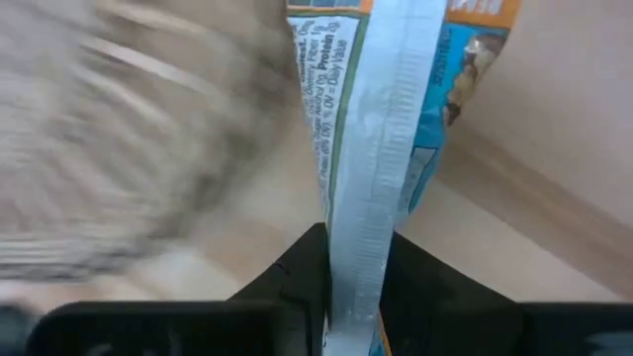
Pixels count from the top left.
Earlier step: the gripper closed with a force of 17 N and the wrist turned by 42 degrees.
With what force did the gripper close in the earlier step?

The gripper closed with a force of 17 N.

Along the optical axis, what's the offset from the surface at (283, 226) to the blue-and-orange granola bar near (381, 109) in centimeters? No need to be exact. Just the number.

-7

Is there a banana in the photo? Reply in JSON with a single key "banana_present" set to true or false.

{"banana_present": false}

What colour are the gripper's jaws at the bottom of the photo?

The gripper's jaws are black.

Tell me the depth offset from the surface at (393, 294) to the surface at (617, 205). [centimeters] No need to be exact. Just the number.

2

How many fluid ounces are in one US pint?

16 fluid ounces

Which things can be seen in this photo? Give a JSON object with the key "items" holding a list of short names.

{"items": ["snack bar wrapper", "gripper", "blurry woven-looking object", "light brown surface"]}

